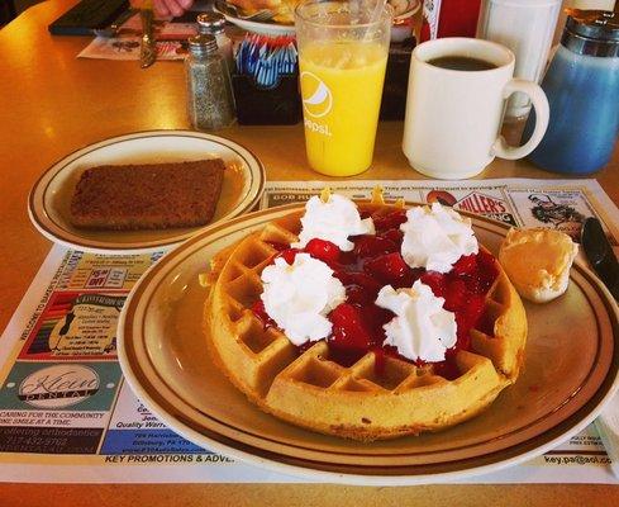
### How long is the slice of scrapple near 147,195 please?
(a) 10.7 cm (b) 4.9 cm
a

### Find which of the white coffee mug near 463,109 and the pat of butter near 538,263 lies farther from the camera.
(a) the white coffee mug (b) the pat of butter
a

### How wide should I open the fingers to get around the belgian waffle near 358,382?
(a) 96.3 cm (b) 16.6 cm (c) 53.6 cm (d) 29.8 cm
b

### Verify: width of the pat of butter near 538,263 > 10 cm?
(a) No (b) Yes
a

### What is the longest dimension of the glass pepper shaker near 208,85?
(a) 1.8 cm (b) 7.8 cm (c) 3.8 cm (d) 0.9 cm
b

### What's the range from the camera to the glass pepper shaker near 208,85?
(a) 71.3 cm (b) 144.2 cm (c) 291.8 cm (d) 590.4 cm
a

